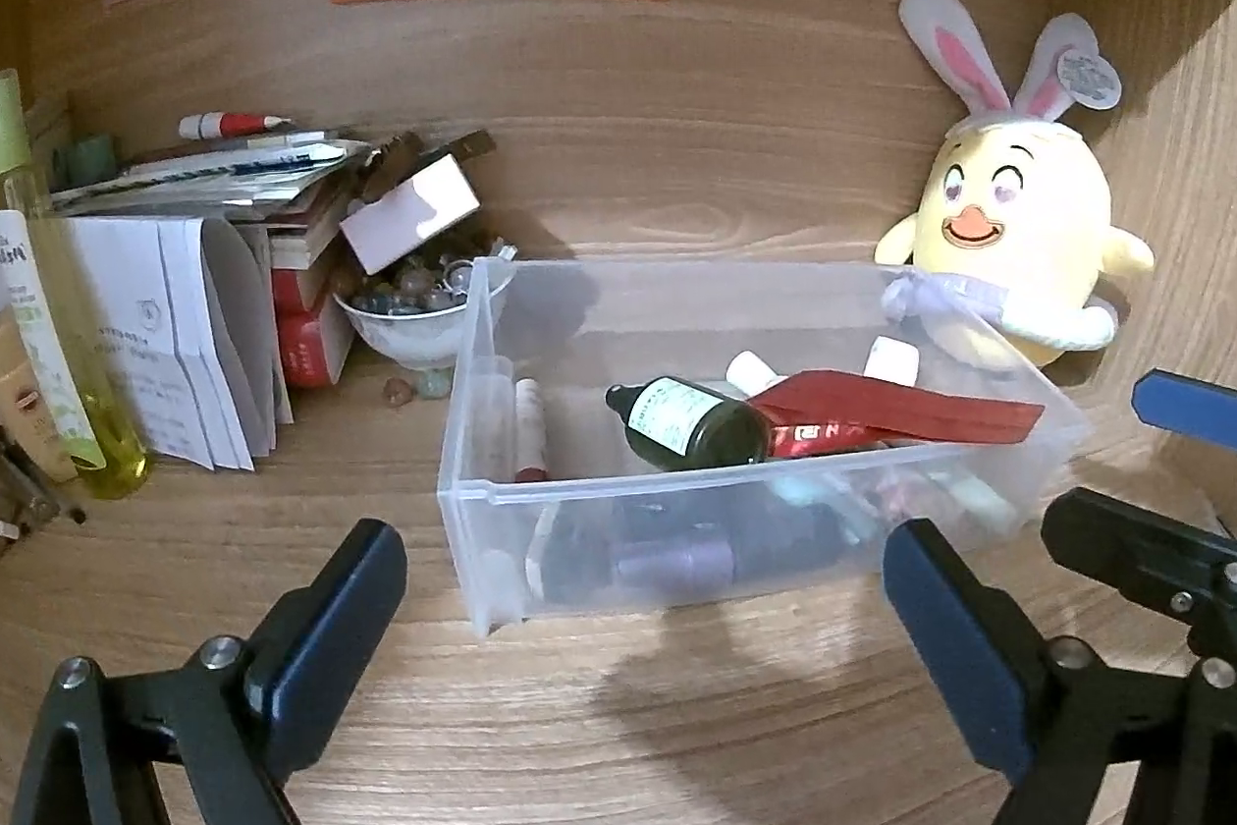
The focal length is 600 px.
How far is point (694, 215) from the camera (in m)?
0.41
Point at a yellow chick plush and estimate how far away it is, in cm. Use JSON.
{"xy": [1014, 211], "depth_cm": 31.4}
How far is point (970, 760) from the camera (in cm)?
15.7
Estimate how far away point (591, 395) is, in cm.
33.5
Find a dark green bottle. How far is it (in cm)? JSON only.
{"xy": [681, 424], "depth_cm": 23.9}
